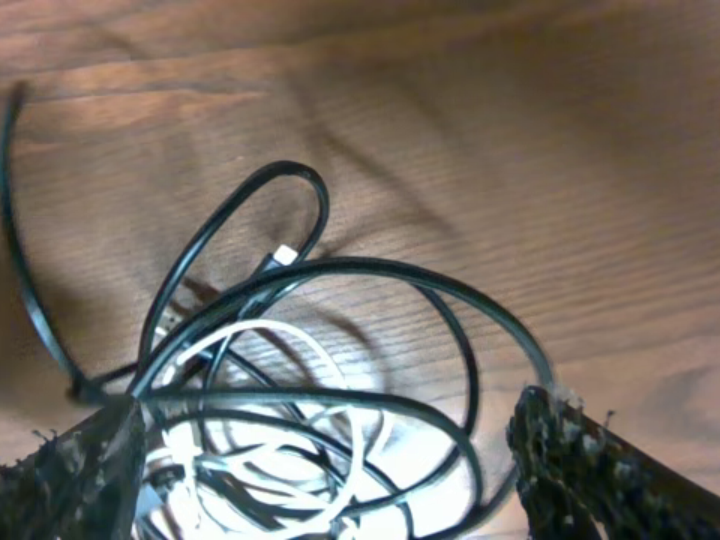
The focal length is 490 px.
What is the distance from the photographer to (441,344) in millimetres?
247

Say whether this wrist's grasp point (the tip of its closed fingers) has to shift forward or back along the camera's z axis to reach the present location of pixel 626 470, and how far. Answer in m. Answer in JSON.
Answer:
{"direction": "back", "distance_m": 0.027}

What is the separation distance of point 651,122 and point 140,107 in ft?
0.803

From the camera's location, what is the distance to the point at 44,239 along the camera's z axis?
8.94 inches

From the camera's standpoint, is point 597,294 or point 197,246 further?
point 597,294

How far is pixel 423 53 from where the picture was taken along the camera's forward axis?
0.231 meters

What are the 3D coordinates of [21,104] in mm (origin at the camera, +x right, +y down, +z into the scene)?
(-163, -80, 220)

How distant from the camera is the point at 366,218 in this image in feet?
0.780

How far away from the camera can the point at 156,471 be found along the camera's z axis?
0.764 ft

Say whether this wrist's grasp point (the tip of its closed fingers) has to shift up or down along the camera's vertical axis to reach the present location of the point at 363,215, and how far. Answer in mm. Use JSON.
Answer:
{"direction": "up", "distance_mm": 61}

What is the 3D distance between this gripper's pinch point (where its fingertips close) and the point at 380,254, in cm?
15.3

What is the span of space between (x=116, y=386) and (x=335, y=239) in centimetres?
13.4

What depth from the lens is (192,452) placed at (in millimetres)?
226

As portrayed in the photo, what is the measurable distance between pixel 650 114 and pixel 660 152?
0.019 metres

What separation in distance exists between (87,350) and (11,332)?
1.58 inches

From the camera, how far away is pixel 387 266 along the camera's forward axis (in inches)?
8.97

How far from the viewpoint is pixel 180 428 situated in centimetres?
22.6

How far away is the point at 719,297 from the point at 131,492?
0.910 feet

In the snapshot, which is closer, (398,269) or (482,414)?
(398,269)

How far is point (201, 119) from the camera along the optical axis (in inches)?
8.93

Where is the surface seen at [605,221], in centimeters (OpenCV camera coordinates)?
(11.9, -2.4, 24.6)

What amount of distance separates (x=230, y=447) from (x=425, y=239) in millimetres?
143

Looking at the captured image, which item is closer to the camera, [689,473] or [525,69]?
[525,69]

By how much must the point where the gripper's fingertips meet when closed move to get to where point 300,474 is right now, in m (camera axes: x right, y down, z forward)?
(-0.022, 0.070, 0.152)

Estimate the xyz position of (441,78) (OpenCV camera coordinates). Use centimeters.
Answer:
(3.8, -9.0, 23.3)
